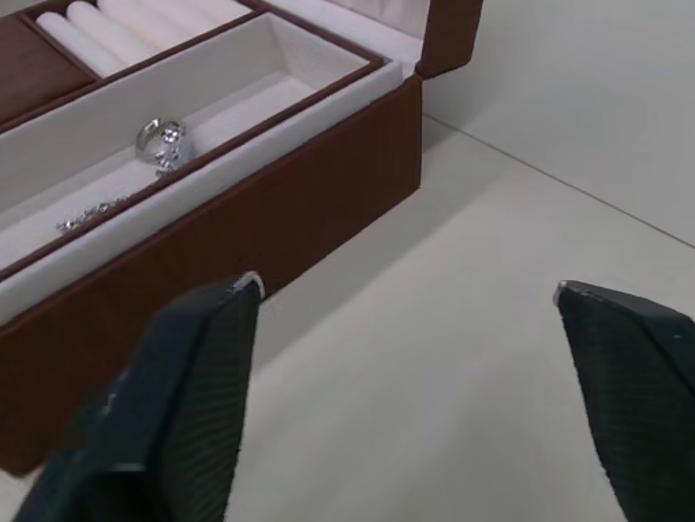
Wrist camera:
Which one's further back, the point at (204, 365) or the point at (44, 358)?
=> The point at (44, 358)
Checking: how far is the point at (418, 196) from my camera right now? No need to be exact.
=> 220 millimetres
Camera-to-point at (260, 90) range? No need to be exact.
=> 225 millimetres
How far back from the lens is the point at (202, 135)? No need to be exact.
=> 208 millimetres
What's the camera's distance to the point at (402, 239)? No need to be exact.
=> 206 millimetres
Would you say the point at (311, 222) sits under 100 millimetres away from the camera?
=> No
